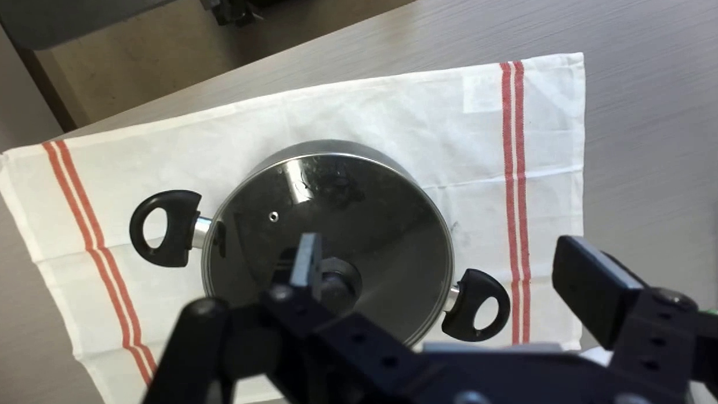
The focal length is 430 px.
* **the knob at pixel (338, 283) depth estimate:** 36.4 centimetres
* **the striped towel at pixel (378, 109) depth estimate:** 47.9 centimetres
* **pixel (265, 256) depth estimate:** 40.6 centimetres
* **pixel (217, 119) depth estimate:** 47.5 centimetres
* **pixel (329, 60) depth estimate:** 46.0 centimetres
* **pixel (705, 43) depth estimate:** 47.1 centimetres
